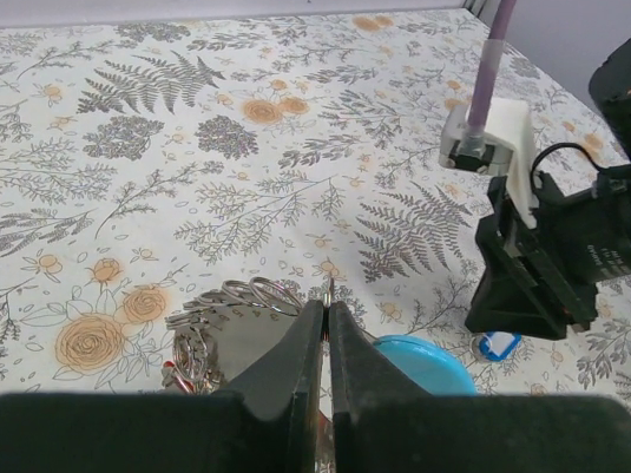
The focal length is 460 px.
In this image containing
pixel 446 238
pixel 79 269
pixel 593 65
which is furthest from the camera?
pixel 593 65

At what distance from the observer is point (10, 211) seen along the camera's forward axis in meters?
0.339

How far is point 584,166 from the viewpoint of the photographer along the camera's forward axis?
0.567 meters

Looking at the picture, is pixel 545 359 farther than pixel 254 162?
No

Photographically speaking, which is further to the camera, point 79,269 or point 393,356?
point 79,269

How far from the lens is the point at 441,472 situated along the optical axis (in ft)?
0.099

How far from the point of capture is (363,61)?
60.2 cm

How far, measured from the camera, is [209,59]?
52.3 cm

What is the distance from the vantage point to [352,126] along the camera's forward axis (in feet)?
1.657

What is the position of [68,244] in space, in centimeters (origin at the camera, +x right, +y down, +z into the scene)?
(-17.6, 0.6, 33.3)

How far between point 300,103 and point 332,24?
0.210 metres

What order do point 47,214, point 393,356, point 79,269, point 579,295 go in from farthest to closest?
point 47,214 > point 79,269 > point 579,295 > point 393,356

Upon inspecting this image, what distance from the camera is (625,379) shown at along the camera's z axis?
368 millimetres

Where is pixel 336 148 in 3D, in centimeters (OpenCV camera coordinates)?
(2.2, -9.0, 47.4)

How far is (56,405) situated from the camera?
3.5 centimetres

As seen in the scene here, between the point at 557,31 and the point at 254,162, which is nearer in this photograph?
the point at 254,162

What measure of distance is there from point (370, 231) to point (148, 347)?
0.207 m

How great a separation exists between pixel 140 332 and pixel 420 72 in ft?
1.629

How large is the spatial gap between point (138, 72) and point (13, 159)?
0.533 ft

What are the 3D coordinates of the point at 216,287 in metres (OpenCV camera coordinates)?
(-0.072, 0.037, 0.337)

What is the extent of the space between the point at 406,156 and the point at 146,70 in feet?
0.935

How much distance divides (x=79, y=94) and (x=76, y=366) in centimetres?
27.2

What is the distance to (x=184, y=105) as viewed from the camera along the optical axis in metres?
0.461
